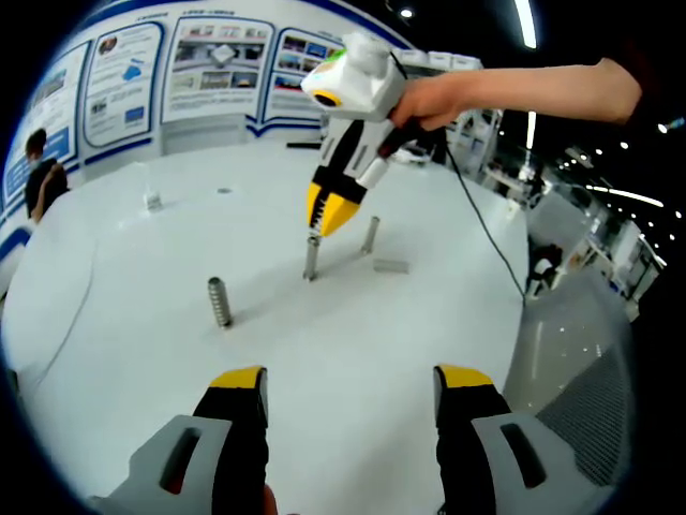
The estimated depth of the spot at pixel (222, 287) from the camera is 17.2 cm.
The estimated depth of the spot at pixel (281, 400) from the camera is 15.5 cm.
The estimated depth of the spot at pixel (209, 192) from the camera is 41.9 cm.
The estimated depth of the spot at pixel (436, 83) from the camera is 16.1 cm.
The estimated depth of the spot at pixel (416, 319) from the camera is 26.0 cm.
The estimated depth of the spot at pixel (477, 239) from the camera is 50.8 cm.
